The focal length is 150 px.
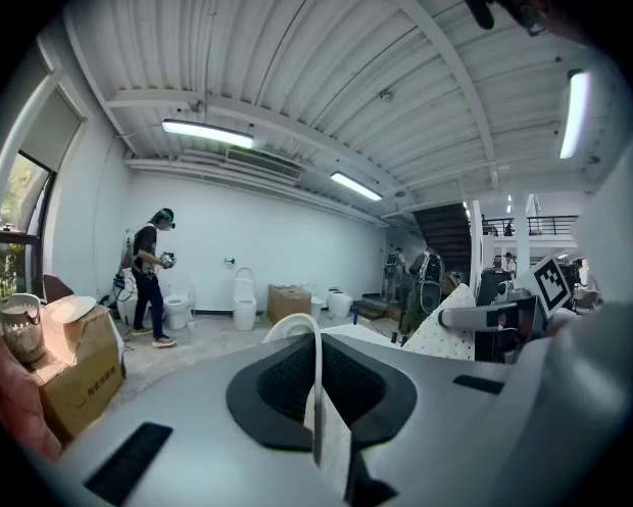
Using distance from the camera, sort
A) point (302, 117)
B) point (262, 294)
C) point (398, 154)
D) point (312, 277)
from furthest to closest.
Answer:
1. point (312, 277)
2. point (262, 294)
3. point (398, 154)
4. point (302, 117)

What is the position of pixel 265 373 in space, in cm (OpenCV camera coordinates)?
(-2.4, 5.8, 6.0)

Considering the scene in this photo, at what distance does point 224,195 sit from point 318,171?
184.0cm

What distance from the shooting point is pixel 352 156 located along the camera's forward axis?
210.6 cm

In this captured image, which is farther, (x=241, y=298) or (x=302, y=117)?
(x=241, y=298)

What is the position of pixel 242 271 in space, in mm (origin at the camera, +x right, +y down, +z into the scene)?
(-1374, 326, 2682)

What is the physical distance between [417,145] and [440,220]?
234.3 centimetres

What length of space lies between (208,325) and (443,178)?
4843 millimetres

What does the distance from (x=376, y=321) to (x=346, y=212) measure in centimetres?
267.4

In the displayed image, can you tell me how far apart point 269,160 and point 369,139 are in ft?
5.18

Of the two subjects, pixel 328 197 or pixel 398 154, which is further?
pixel 328 197

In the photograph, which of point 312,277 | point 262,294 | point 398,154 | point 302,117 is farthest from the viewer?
point 312,277

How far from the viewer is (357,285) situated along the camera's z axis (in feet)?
14.04

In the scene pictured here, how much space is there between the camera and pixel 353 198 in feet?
11.98

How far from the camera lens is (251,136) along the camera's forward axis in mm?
1580

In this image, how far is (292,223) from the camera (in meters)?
3.34

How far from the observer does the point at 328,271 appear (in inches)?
148.57

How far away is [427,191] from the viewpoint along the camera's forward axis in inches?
111.89

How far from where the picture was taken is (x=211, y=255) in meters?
2.52

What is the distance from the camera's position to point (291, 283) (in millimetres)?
3296

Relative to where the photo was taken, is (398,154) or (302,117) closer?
(302,117)

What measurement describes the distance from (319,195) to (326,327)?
8.785ft

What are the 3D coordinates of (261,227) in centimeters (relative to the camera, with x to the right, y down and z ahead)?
(-110.6, -53.5, 301.2)
